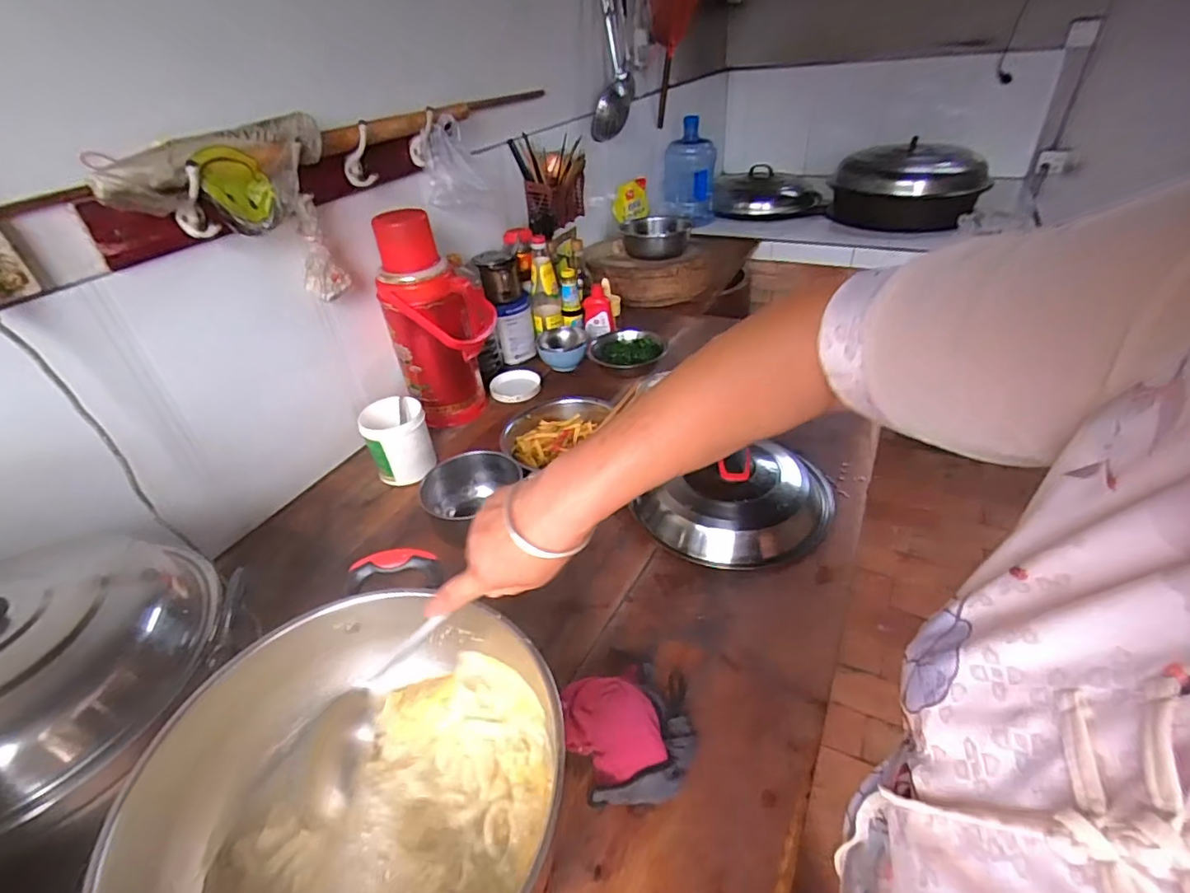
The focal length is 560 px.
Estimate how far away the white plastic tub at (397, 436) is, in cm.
106.3
